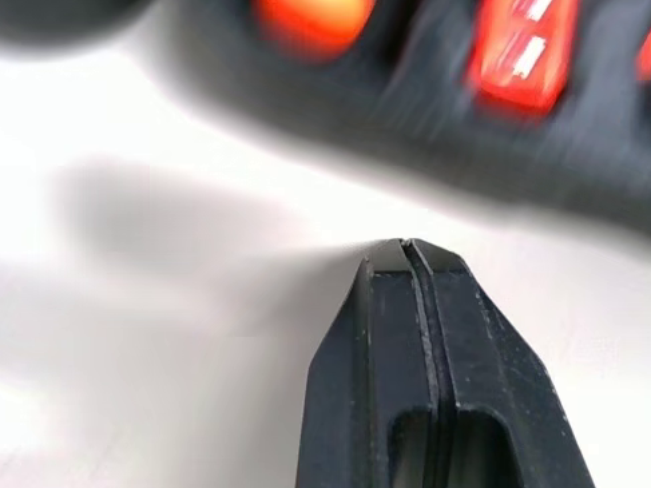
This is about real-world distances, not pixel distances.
- What is the distance between the spot at pixel (123, 241) and the spot at pixel (468, 308), measured point to point? Round it. Spell it out.
- Six centimetres.
- Can you measure the spot at pixel (218, 213) to the spot at pixel (356, 392)? Round it. Spell it out.
- Five centimetres.
- The spot at pixel (250, 20) from the spot at pixel (230, 336), distance? Round it. Spell it out.
- Six centimetres.
- Find the distance between the spot at pixel (250, 20) and the camera. Round it. Spell it out.
- Nine centimetres.
- Camera distance of the spot at pixel (356, 392)? Round it. Spell it out.
- Six centimetres.
